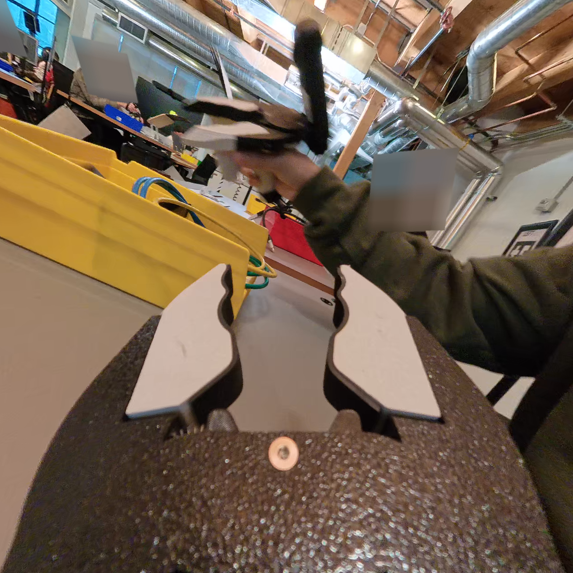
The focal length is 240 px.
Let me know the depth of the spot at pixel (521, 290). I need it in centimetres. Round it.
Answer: 31 cm
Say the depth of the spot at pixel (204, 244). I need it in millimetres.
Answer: 227 mm
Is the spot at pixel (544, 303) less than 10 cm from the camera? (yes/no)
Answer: no
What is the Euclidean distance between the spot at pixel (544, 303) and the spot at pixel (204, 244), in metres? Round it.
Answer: 0.40 m
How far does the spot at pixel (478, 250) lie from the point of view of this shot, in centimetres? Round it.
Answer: 309 cm
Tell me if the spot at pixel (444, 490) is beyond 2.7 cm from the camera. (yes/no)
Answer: yes
